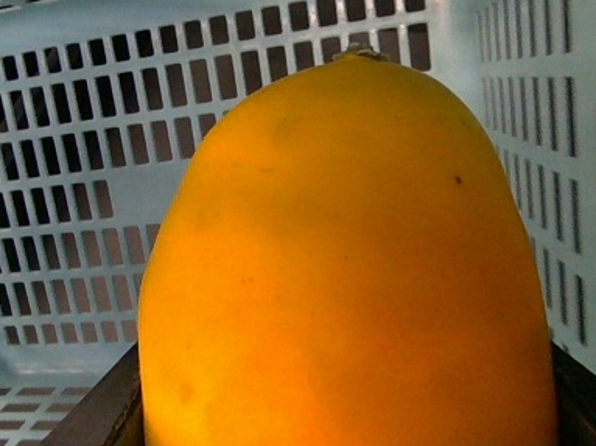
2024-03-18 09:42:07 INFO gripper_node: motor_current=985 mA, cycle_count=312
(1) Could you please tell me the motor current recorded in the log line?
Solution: 985 mA
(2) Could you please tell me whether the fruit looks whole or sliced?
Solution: It looks whole.
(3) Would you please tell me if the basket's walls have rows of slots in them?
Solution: Yes, they do.
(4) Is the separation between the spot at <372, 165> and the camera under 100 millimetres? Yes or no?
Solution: Yes
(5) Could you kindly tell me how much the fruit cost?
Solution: I'm sorry, but I can't tell what it cost from a photo.
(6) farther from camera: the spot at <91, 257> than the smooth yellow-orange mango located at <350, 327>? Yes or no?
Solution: Yes
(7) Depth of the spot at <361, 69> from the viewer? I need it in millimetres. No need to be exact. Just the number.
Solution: 83
